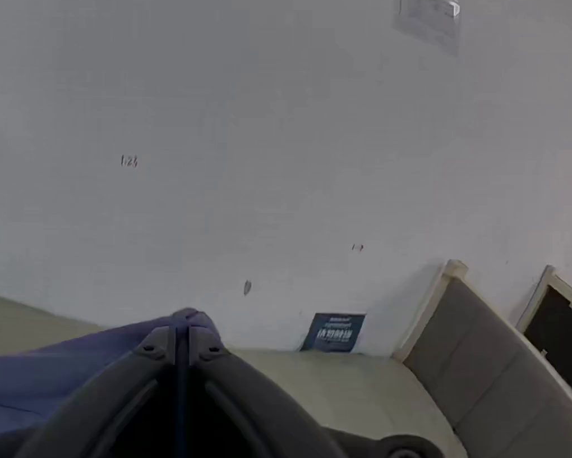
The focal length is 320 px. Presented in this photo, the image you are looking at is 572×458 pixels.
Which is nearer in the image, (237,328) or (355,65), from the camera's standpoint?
(355,65)

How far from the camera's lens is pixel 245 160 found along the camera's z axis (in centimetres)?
69.8

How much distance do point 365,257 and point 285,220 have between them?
0.877ft

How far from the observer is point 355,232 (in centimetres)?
84.6

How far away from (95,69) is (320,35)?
0.506 m

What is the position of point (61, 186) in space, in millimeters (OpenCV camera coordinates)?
(-517, -93, 605)

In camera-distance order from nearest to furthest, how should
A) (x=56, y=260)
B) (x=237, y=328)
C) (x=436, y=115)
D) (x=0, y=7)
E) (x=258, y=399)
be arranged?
(x=258, y=399)
(x=0, y=7)
(x=56, y=260)
(x=436, y=115)
(x=237, y=328)

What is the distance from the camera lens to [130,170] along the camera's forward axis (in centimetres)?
63.7

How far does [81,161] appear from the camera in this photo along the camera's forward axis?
59.8cm

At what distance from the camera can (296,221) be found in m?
0.790

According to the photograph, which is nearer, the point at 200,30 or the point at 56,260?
the point at 200,30

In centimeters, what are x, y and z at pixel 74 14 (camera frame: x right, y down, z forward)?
(-42.4, -46.3, 46.3)

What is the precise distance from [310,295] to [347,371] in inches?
10.55

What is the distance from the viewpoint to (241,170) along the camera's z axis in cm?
70.4

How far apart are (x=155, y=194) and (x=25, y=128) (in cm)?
35.7

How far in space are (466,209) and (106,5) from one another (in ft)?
3.640

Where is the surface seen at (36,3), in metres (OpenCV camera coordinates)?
(-0.516, -0.502, 0.420)

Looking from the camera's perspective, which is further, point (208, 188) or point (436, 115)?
point (436, 115)

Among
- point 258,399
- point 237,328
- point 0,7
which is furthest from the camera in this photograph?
point 237,328

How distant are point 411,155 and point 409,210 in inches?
5.91

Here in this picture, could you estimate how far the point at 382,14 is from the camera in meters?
0.642

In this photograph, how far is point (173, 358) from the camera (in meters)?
0.088

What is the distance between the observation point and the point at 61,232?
2.123ft
